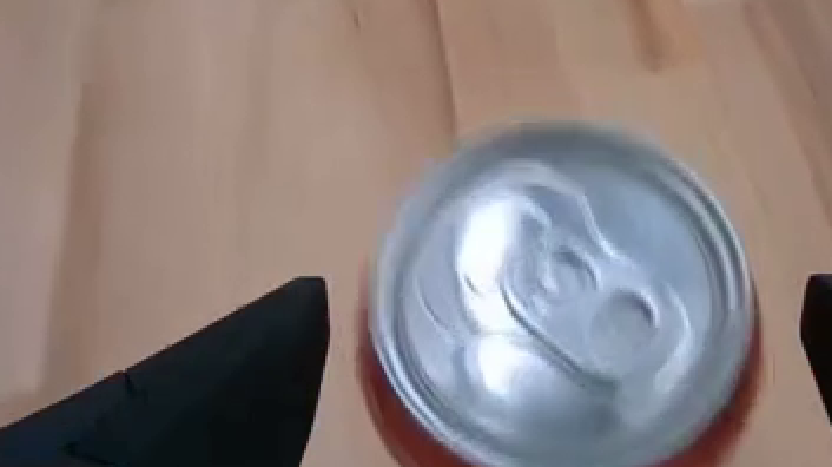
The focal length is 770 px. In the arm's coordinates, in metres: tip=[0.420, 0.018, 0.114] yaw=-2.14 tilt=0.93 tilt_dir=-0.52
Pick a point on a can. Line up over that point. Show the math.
Can: at (559, 354)
Spot straight below the gripper: (577, 301)
Gap right in the image ~ -0.003 m
Gap up in the image ~ -0.009 m
Image right, in the arm's axes = (cos(yaw), sin(yaw)) = (cos(-2.14), sin(-2.14)) = (-0.539, -0.842)
Image up, in the arm's axes = (-sin(yaw), cos(yaw)) = (0.842, -0.539)
Move = gap right * image right + gap up * image up = -0.003 * (-0.539, -0.842) + (-0.009) * (0.842, -0.539) = (-0.006, 0.007) m
Goal = tip + move = (0.420, 0.018) + (-0.006, 0.007) = (0.414, 0.025) m
Distance to move = sqrt((-0.006)**2 + 0.007**2) = 0.009 m
Lined up before moving (within 0.02 m)? 0.009 < 0.02, so yes
